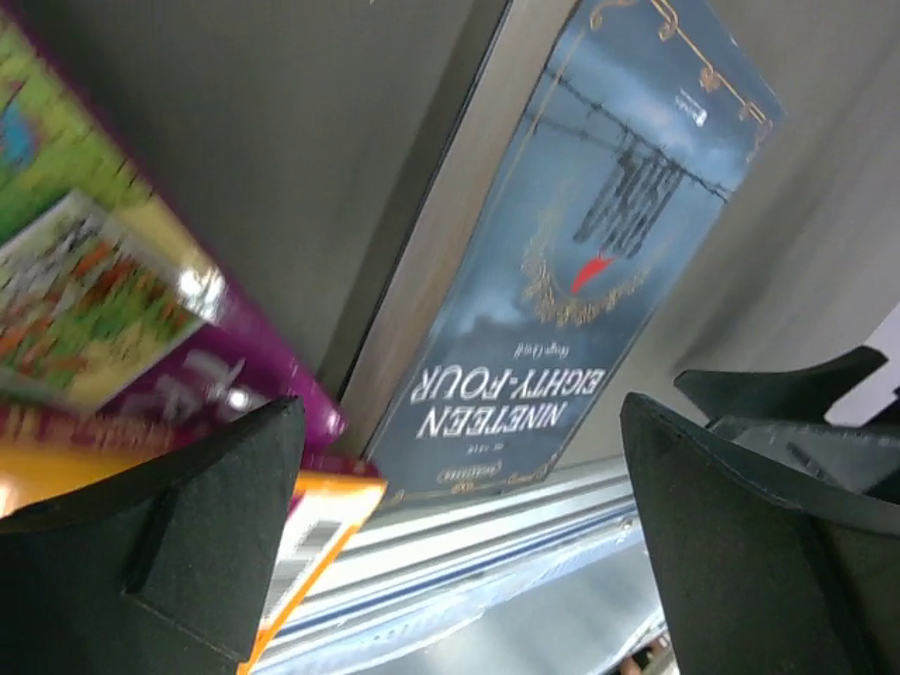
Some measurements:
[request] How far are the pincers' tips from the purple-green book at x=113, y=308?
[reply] around 8.5 centimeters
